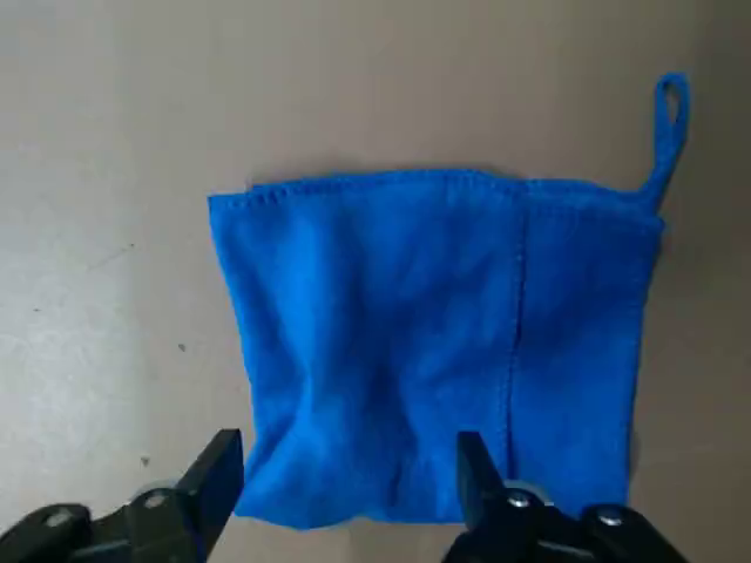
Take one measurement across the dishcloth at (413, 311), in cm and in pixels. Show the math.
Physical size ≈ 16.7 cm
Edge pixels: (239, 327), (646, 291)
Size in the image = √((646 − 239)² + (327 − 291)²) = 409 px
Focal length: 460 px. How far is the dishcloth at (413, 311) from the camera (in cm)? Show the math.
Depth = focal length × physical size / size in the image = 460 × 16.7 / 409 = 18.8 cm
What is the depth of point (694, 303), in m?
0.19
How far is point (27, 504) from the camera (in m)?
0.20
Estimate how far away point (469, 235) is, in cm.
17.7
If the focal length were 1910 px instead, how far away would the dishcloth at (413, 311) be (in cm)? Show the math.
Depth = focal length × physical size / size in the image = 1910 × 16.7 / 409 = 78.0 cm
